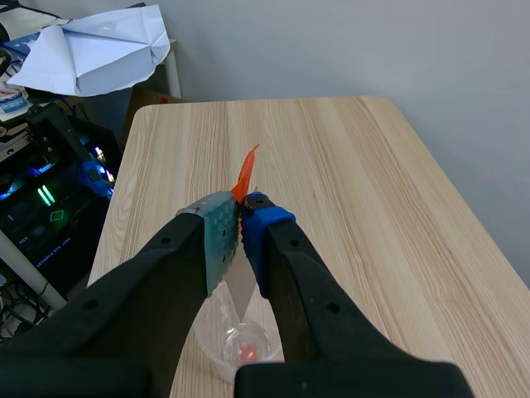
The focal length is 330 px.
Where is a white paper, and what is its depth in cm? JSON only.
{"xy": [98, 54], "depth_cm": 75.8}
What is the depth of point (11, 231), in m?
0.965
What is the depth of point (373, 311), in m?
0.416
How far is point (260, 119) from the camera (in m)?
0.705
